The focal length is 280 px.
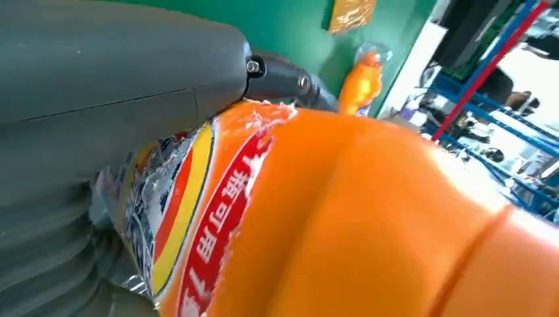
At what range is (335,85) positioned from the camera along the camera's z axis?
0.589 m
